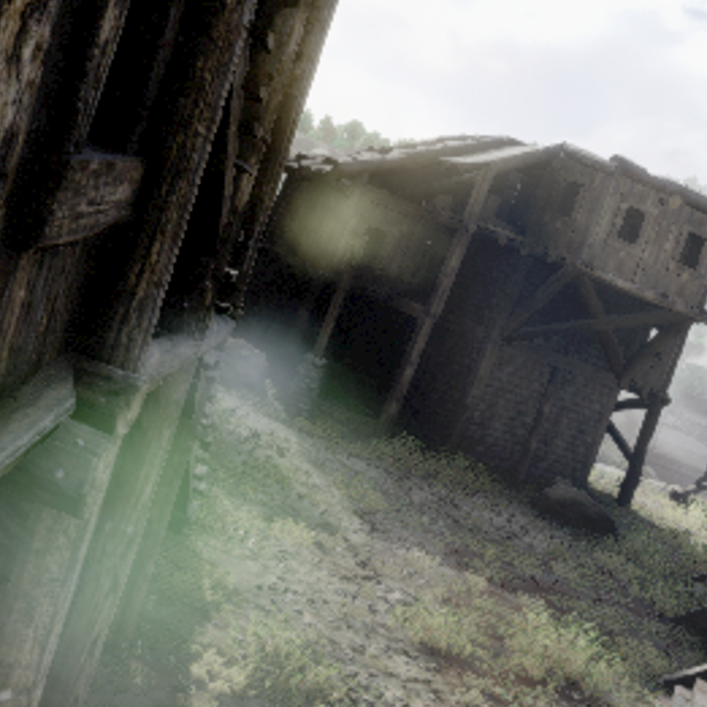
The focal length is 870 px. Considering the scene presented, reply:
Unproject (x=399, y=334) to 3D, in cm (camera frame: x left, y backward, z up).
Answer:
(-151, -2978, 71)

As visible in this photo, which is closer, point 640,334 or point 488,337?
point 488,337

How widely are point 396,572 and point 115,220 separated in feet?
39.8

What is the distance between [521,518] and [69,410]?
2028cm

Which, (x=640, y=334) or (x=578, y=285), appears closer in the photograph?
(x=578, y=285)

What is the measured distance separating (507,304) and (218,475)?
12245 millimetres

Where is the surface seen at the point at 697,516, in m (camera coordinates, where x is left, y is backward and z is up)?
(-11.70, -31.01, -5.47)

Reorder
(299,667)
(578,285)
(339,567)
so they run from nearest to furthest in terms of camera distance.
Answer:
(299,667) < (339,567) < (578,285)

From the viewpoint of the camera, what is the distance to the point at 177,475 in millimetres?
9194

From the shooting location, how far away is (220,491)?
15.4 metres

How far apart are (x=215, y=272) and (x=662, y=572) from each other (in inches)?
745

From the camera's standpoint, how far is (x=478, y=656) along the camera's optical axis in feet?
43.2

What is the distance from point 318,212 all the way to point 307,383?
6.05m

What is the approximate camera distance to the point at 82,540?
4556 millimetres

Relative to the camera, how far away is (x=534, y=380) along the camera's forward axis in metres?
26.5

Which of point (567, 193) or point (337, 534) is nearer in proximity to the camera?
point (337, 534)

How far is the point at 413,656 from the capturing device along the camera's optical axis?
12203 mm

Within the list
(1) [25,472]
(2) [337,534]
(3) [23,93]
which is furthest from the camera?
(2) [337,534]

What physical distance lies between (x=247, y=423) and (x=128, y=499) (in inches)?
507

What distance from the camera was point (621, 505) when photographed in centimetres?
2954

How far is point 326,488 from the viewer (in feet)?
59.3

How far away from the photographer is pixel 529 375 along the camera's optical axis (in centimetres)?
2637

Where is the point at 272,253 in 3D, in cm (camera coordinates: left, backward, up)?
(270, -2804, 332)
